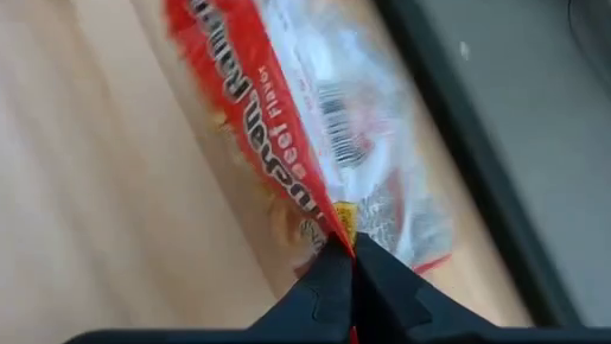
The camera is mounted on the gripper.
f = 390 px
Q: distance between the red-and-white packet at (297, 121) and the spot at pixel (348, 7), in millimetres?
160 mm
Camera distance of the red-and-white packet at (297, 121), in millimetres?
96 mm
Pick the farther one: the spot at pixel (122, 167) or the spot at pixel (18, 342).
The spot at pixel (122, 167)
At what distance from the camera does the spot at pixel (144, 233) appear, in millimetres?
151 mm
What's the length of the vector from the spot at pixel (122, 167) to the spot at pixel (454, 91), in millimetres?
182 mm
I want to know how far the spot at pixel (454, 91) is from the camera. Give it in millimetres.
226 mm
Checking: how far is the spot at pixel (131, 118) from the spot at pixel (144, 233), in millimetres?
48 mm
